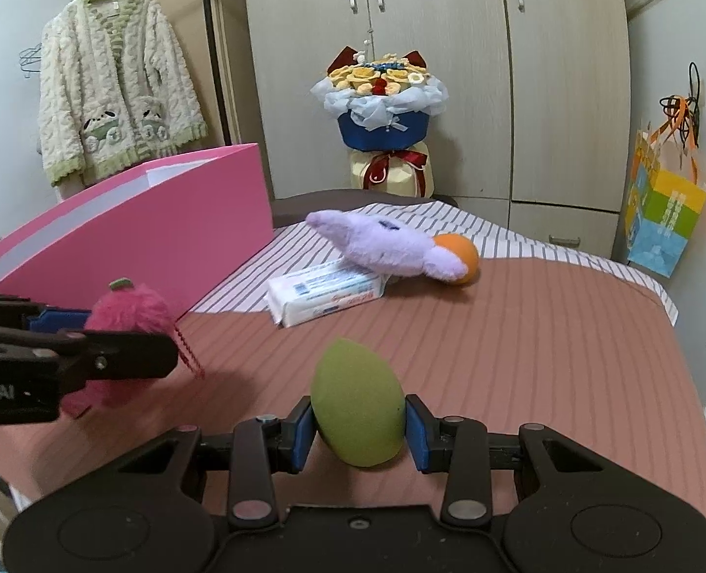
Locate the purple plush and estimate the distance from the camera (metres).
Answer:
(388, 244), 0.247 metres

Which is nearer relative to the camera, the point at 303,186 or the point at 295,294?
the point at 295,294

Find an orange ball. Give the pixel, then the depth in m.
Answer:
[461, 251], 0.265 m

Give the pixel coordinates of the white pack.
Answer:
(323, 290)

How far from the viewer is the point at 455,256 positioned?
0.247 m

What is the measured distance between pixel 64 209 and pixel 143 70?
90.6 cm

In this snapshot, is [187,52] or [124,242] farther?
[187,52]

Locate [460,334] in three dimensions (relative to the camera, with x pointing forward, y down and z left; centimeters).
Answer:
(23.6, 3.2, -7.2)

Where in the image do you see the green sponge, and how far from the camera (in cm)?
(359, 408), 12.4 cm

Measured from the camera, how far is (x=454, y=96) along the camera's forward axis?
2.763 ft

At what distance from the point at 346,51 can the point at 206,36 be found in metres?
0.632

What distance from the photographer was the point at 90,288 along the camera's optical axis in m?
0.199

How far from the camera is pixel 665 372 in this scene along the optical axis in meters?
0.181

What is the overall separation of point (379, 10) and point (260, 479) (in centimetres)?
104.9

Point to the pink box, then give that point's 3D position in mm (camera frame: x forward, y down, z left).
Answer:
(157, 232), at (251, -45, 150)

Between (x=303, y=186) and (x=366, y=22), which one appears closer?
(x=366, y=22)

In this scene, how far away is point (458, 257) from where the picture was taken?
0.258m

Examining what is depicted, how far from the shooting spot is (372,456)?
0.128 meters

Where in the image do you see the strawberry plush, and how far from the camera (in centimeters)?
(128, 315), 12.6 centimeters

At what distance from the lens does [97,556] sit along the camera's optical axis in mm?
33

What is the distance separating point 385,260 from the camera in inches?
9.86

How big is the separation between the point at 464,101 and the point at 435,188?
0.871ft

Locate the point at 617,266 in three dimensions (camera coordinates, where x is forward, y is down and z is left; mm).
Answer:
(313, -29, -280)
